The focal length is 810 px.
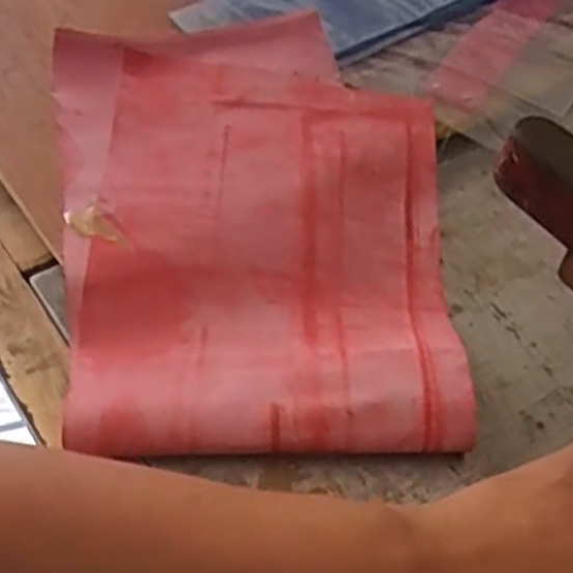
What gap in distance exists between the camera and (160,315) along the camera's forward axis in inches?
16.06

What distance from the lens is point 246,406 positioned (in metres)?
0.366

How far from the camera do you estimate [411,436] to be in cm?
36.5

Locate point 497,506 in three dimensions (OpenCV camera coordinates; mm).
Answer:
(81, 85, 312)

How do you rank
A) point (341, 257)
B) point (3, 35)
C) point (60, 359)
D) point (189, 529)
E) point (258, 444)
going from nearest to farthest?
point (189, 529) → point (258, 444) → point (60, 359) → point (341, 257) → point (3, 35)

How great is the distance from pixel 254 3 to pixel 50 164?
8.57 inches

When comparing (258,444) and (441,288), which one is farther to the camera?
(441,288)

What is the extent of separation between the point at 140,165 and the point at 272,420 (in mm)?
181

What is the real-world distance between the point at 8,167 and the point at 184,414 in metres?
0.200

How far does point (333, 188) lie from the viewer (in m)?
0.470

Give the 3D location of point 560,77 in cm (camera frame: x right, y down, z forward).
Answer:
(18.2, -13.8, 56.0)

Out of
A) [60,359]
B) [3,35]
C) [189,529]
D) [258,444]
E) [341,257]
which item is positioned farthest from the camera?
[3,35]

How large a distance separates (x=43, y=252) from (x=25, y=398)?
8.9 cm

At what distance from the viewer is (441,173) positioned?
50.9 cm

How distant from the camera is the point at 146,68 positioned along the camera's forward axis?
0.534 meters

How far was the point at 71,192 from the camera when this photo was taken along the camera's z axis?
45.8cm

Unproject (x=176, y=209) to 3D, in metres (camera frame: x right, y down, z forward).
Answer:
(-0.060, -0.042, 0.444)

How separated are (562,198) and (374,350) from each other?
4.32 inches

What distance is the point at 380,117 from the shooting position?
51.8 cm

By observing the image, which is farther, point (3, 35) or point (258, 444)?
point (3, 35)

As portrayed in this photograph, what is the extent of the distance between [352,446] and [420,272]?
0.130 m

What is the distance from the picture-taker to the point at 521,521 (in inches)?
12.01

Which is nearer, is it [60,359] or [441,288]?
[60,359]
